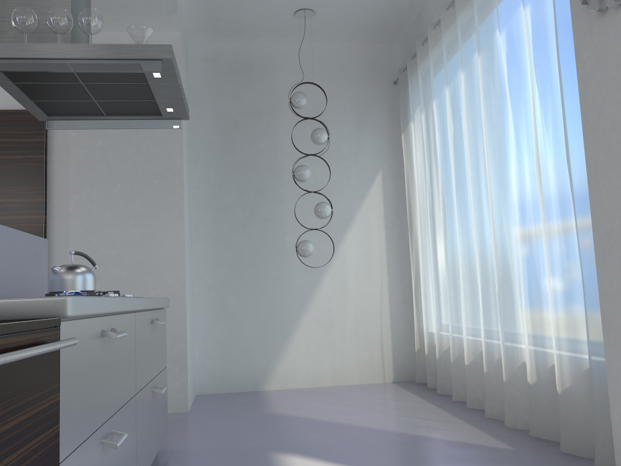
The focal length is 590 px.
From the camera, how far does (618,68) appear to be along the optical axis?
2.48m

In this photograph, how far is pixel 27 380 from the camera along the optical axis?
4.21 feet

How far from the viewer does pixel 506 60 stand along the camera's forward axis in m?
3.59

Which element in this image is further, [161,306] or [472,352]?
[472,352]

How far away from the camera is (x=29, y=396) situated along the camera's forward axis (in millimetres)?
1294

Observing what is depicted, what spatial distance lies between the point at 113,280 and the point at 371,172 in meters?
2.75

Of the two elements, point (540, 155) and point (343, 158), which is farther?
point (343, 158)

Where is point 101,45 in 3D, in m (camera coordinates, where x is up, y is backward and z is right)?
(0.88, -2.78, -0.98)

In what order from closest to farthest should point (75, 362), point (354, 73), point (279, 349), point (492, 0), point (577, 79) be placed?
point (75, 362)
point (577, 79)
point (492, 0)
point (279, 349)
point (354, 73)

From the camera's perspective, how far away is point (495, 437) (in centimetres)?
352

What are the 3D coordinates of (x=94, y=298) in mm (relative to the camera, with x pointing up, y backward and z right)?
(-197, -1790, -650)

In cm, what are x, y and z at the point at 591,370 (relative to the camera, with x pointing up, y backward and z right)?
(-65, -280, 133)

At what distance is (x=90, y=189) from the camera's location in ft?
16.1

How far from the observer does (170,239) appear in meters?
4.93

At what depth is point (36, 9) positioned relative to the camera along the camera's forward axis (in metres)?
3.04

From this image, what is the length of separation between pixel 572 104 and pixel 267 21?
3.50 m

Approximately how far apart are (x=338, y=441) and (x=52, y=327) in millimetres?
2484

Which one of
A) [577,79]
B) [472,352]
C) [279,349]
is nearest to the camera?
[577,79]

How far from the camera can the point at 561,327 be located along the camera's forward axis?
3.11 metres

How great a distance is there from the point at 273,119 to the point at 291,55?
0.71 metres

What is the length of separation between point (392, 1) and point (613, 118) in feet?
10.8

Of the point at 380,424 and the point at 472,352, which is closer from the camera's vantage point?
the point at 380,424

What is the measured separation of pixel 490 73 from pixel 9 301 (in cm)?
330
